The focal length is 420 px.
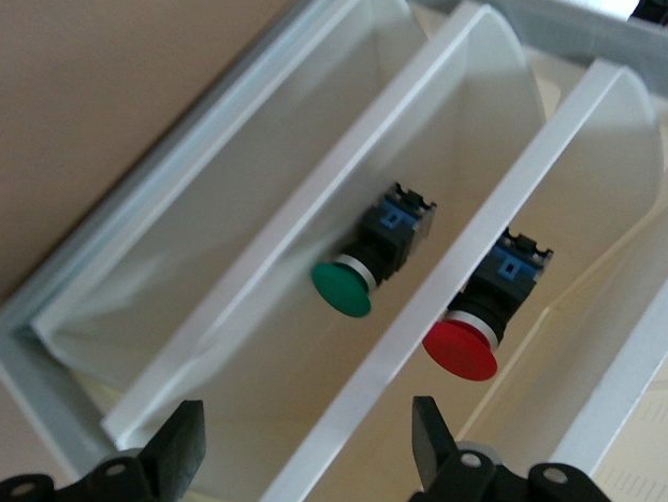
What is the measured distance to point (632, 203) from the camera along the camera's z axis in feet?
0.77

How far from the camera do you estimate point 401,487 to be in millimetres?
366

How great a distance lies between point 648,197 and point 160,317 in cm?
27.4

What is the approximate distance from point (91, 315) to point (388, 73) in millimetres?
206

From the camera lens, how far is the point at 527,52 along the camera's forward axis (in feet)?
0.69

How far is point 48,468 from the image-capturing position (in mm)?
291

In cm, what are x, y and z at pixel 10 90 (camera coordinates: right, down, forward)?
(-11.7, -5.8, 15.0)

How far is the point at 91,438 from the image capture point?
0.17 metres

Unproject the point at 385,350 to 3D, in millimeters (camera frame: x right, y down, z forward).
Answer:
(19, 37, 152)

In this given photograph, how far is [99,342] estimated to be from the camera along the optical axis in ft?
0.70

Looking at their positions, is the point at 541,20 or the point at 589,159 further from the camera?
the point at 589,159

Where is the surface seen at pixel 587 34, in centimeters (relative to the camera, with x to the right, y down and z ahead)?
(11.4, -9.7, 18.6)

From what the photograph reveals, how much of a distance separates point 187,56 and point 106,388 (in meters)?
0.16

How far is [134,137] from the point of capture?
7.78 inches

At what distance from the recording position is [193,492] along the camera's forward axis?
0.563ft

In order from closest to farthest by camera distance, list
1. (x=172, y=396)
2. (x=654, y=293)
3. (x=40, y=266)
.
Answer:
(x=654, y=293)
(x=172, y=396)
(x=40, y=266)

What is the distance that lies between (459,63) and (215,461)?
230 millimetres

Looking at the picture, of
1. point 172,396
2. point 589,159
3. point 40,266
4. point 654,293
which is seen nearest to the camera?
point 654,293

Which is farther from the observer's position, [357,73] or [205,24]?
[357,73]

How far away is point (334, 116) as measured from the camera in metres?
0.23

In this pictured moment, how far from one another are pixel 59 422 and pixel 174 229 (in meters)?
0.10

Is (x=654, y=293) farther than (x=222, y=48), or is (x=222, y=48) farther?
(x=222, y=48)
